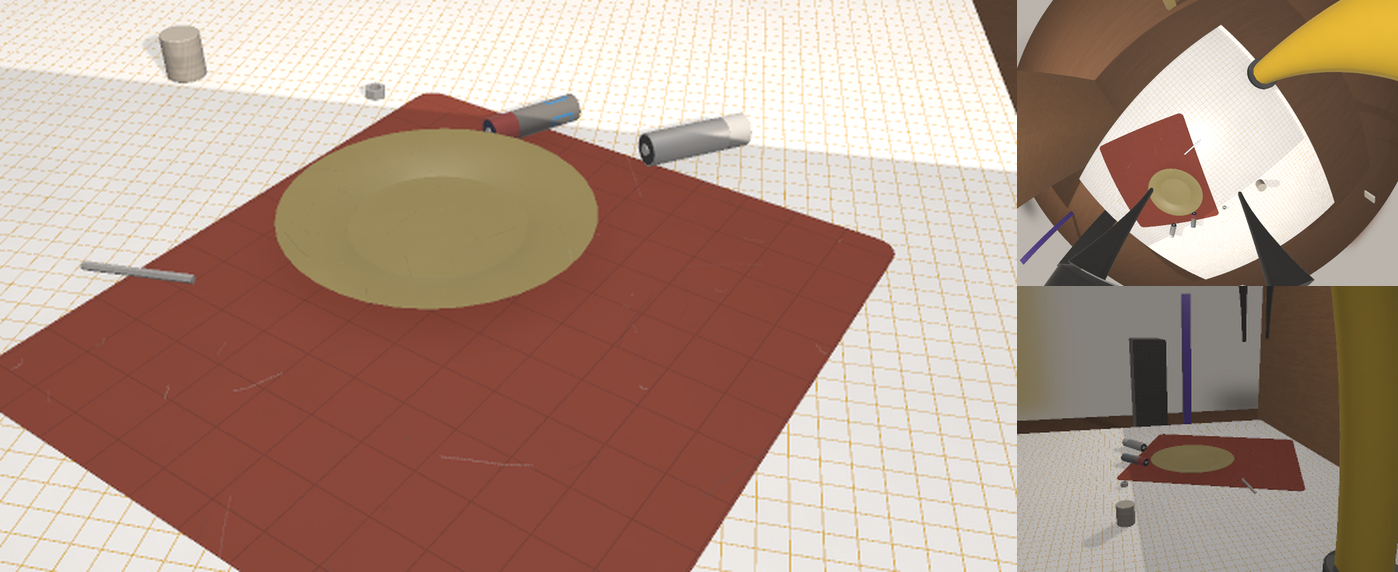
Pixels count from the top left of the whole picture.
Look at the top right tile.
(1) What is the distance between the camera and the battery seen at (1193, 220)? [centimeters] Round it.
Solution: 46
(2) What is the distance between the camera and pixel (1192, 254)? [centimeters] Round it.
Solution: 54
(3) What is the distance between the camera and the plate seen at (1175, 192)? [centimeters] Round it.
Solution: 45
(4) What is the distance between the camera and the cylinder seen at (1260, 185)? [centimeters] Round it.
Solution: 41
